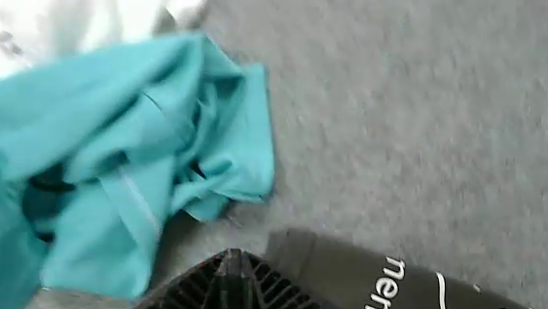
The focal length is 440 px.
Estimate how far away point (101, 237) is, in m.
0.265
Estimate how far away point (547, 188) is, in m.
0.316
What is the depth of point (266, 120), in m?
0.300
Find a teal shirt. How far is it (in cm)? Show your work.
Pixel: (82, 150)
Endpoints: (39, 67), (141, 294)
Span in the image = √((141 - 39)² + (294 - 67)²) = 249 px
Actual span ≈ 14.6 cm
Depth = focal length · actual span / span in the image = 440 · 14.6 / 249 = 25.8 cm
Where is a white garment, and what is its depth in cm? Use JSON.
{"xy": [25, 15], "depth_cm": 27.6}
